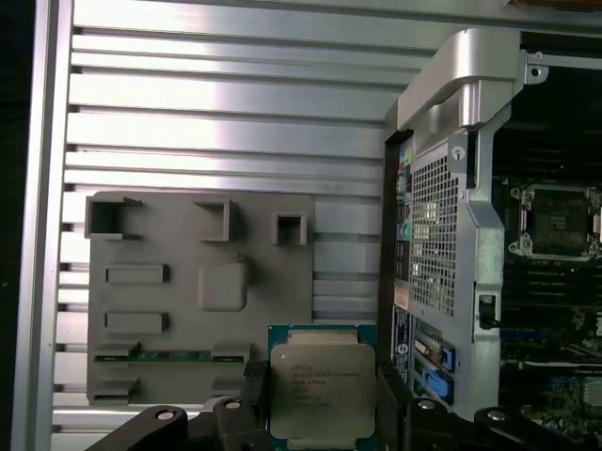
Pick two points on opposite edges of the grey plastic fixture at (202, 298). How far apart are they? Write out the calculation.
Real size ≈ 21.8 cm
Opposite edges: (89, 298), (311, 298)
Size in pixels = 311 − 89 = 222 px
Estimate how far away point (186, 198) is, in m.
0.37
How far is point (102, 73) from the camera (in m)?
0.38
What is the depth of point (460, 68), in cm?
22.3
